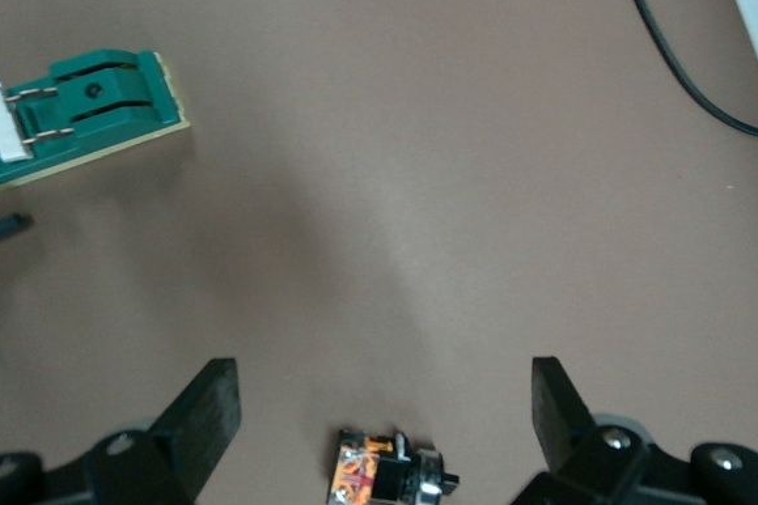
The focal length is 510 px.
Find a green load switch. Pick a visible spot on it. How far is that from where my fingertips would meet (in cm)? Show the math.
Where the fingertips would meet: pixel (385, 377), depth ≈ 16.4 cm
Green load switch: pixel (102, 102), depth ≈ 26.1 cm
Ahead = object depth - fingertip depth = 26.1 - 16.4 = 9.7 cm
Right of the fingertips ≈ -15.3 cm
Down from the fingertips ≈ -10.7 cm
Total distance = √(ahead² + right² + down²) = √(9.7² + (-15.3)² + (-10.7)²) = 21.0 cm
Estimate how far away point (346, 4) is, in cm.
33.1
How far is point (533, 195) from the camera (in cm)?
34.9
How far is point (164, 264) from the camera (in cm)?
30.6
